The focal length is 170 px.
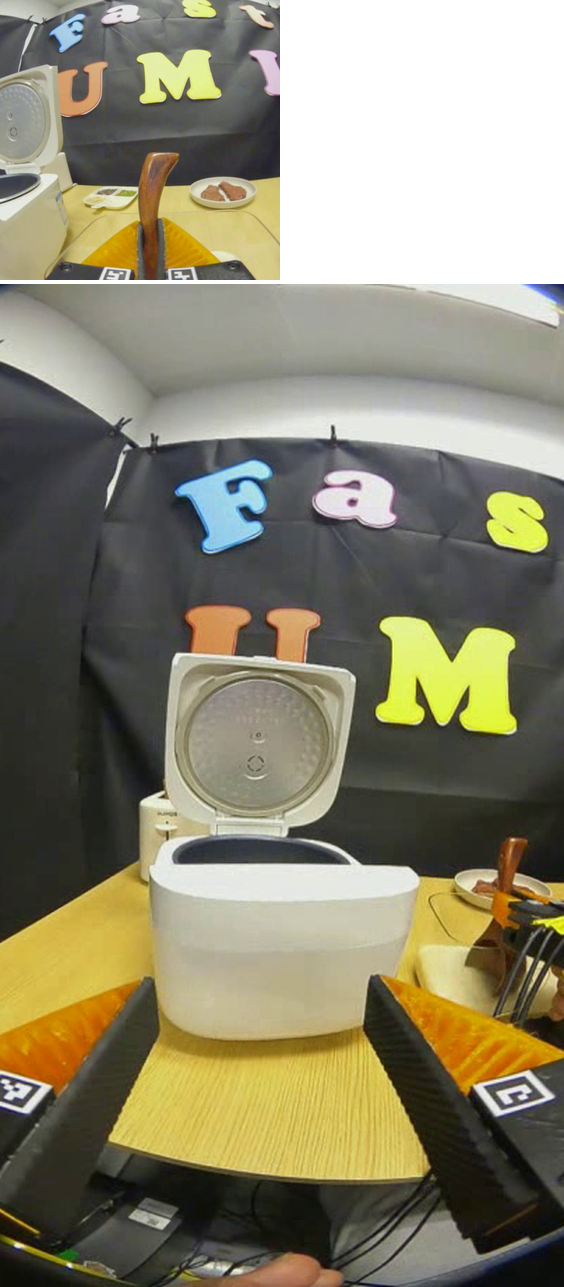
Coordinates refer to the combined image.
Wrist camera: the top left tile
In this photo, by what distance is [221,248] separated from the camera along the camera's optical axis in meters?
0.191

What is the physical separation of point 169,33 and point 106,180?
852 millimetres

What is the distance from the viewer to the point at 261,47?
551 millimetres

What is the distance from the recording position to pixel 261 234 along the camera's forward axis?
19.9 cm

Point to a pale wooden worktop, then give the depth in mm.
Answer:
(273, 202), 299 mm

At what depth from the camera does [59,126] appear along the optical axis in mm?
294

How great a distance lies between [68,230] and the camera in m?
0.298

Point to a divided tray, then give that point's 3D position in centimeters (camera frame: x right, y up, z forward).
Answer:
(111,198), at (-8.6, -19.5, 47.0)

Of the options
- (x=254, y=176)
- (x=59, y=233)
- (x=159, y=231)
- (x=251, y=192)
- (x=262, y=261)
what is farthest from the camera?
(x=254, y=176)

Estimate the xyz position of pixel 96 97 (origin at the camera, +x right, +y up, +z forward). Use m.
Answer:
(-0.194, 0.220, 0.718)

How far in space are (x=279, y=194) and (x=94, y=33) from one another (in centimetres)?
113.5

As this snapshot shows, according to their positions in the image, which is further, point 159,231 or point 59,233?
point 59,233

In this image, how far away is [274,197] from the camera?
1.070ft

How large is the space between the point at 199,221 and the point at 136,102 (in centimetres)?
55.8

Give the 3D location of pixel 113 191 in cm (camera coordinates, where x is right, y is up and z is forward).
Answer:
(-8.9, -19.2, 52.6)

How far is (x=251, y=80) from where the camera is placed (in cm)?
57.8

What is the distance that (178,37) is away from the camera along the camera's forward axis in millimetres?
662

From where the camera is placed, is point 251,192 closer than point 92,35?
Yes

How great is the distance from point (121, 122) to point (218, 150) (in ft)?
1.352
